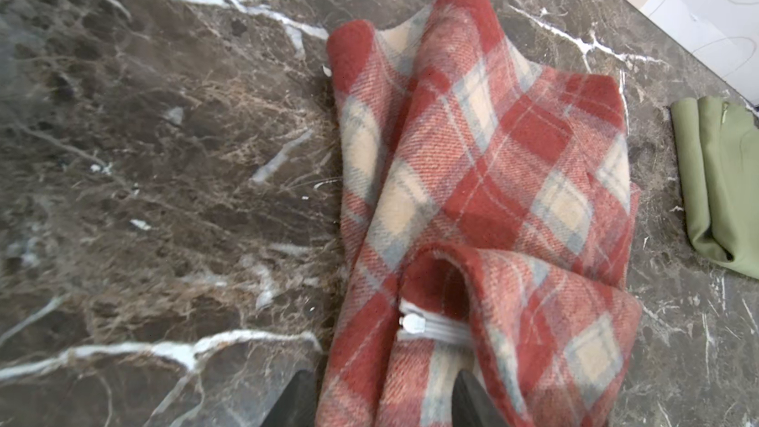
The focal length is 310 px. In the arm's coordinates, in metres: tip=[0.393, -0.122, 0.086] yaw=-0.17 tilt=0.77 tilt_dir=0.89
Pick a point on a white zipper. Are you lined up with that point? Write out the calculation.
White zipper: pixel (415, 324)
Spot straight below the gripper: (329, 351)
Offset right in the picture ≈ 0.033 m
Offset up in the picture ≈ 0.012 m
Picture right, in the arm's axes = (cos(yaw), sin(yaw)) = (cos(-0.17), sin(-0.17)) = (0.986, -0.169)
Picture up, in the arm's axes = (-sin(yaw), cos(yaw)) = (0.169, 0.986)
Move = offset right × picture right + offset up × picture up = 0.033 × (0.986, -0.169) + 0.012 × (0.169, 0.986) = (0.035, 0.006) m
Target = tip + move = (0.393, -0.122) + (0.035, 0.006) = (0.428, -0.116) m
Distance to move = √(0.035² + 0.006²) = 0.036 m
Lined up (within 0.02 m)? 0.036 ≥ 0.02, so no
